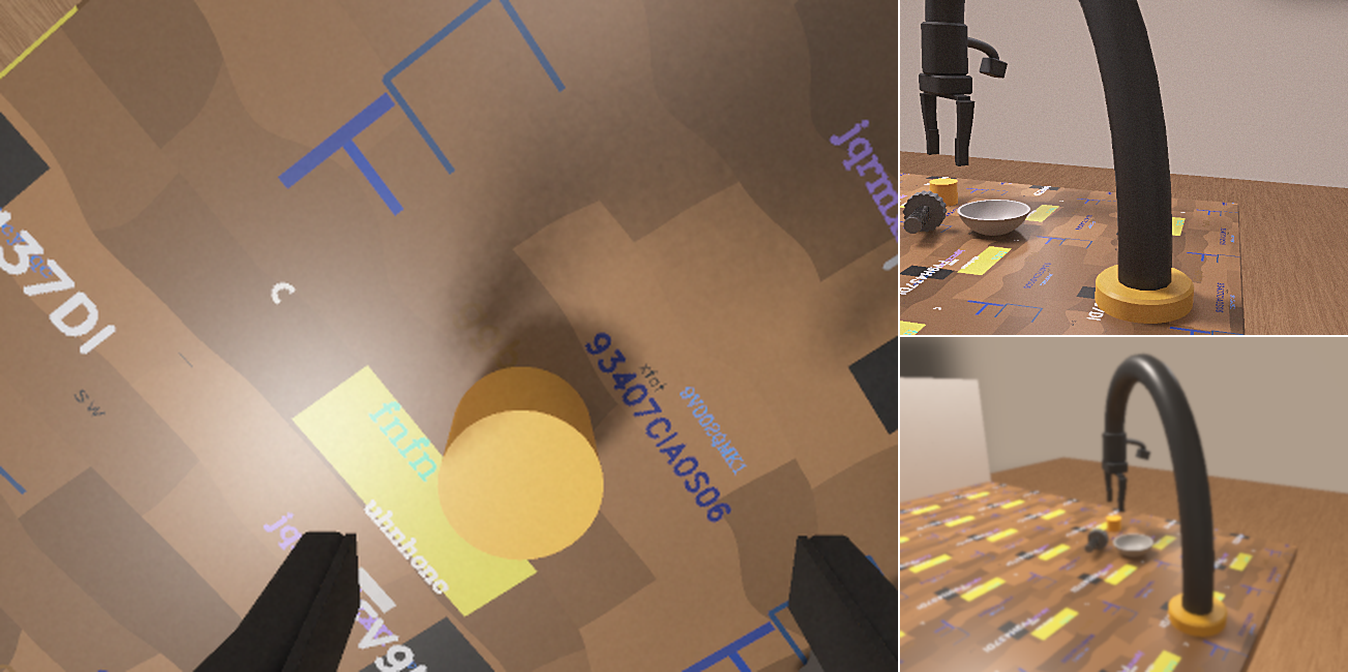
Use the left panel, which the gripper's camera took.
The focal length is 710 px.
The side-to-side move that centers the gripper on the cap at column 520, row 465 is 10 mm to the left.
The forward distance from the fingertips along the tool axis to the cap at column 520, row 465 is 34 mm.
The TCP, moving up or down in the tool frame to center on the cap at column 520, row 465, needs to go 5 mm up.
